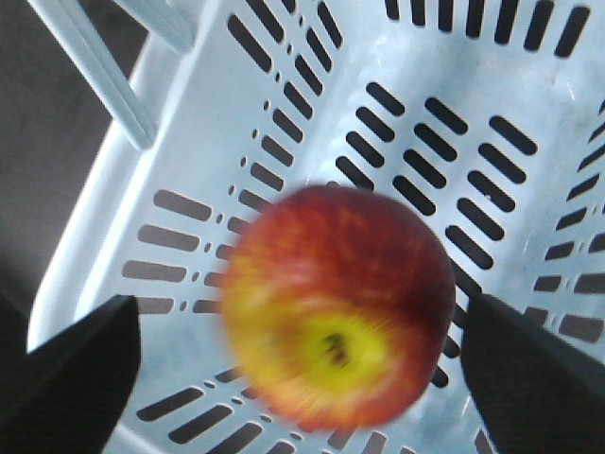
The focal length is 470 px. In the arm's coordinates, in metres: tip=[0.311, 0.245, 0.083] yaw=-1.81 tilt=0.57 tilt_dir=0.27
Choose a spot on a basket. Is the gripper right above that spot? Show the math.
Basket: at (458, 109)
Going straight down, the gripper lands at: (315, 327)
Offset right in the image ≈ 0.043 m
Offset up in the image ≈ 0.119 m
Image right, in the arm's axes = (cos(yaw), sin(yaw)) = (cos(-1.81), sin(-1.81)) = (-0.237, -0.972)
Image up, in the arm's axes = (-sin(yaw), cos(yaw)) = (0.972, -0.237)
Move = offset right · image right + offset up · image up = 0.043 · (-0.237, -0.972) + 0.119 · (0.972, -0.237) = (0.105, -0.070) m
New position = tip + move = (0.311, 0.245) + (0.105, -0.070) = (0.416, 0.175) m
Length of the move = √(0.105² + (-0.070)²) = 0.126 m
Lined up (within 0.02 m)? 0.126 ≥ 0.02, so no
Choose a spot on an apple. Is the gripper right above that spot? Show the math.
Apple: at (337, 288)
Going straight down, the gripper lands at: (315, 327)
Offset right in the image ≈ 0.006 m
Offset up in the image ≈ 0.011 m
Image right, in the arm's axes = (cos(yaw), sin(yaw)) = (cos(-1.81), sin(-1.81)) = (-0.237, -0.972)
Image up, in the arm's axes = (-sin(yaw), cos(yaw)) = (0.972, -0.237)
Move = offset right · image right + offset up · image up = 0.006 · (-0.237, -0.972) + 0.011 · (0.972, -0.237) = (0.009, -0.008) m
New position = tip + move = (0.311, 0.245) + (0.009, -0.008) = (0.320, 0.237) m
Length of the move = √(0.009² + (-0.008)²) = 0.012 m
Lined up (within 0.02 m)? 0.012 < 0.02, so yes
